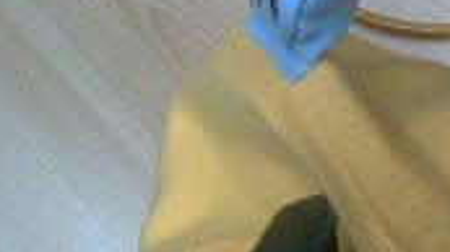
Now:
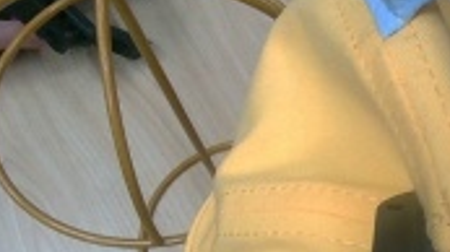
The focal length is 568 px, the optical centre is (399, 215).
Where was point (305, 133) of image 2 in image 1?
moved
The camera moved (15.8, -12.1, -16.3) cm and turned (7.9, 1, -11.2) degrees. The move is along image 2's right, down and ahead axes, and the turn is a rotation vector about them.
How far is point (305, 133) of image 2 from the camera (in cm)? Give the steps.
Match in image 1: it moved, so can't triangulate
Depth ≈ 13.1 cm
